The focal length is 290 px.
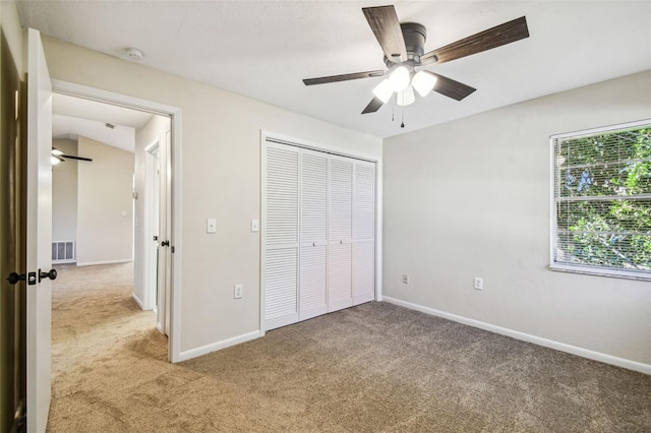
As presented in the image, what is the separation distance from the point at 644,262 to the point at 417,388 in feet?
6.66

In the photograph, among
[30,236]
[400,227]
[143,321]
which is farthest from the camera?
[400,227]

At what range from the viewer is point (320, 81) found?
1800 millimetres

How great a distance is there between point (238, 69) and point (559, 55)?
229 centimetres

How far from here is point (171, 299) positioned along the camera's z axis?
93.0 inches

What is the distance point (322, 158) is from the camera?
3453mm

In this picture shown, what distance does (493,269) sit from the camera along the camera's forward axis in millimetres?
3027

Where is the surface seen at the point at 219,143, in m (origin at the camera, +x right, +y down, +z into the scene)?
(-0.94, -0.64, 2.58)

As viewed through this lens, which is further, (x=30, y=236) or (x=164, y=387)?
(x=164, y=387)

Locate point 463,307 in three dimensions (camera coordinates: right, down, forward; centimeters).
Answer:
(153, 101, 326)

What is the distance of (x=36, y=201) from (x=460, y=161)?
3.49 m

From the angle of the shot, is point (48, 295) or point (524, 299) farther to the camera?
point (524, 299)

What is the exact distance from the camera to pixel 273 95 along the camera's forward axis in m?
2.70

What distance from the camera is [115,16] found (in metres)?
1.66

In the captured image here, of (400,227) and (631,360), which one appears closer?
(631,360)

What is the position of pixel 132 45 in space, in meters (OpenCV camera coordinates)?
(-1.27, -1.13, 1.93)

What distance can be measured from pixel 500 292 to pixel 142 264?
4069 mm

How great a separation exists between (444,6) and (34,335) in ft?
8.37

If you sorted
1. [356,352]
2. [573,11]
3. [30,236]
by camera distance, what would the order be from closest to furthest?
1. [30,236]
2. [573,11]
3. [356,352]

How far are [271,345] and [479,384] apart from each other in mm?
1698

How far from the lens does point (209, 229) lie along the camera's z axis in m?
2.52

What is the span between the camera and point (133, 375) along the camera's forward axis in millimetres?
2166

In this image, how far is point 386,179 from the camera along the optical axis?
4066 mm
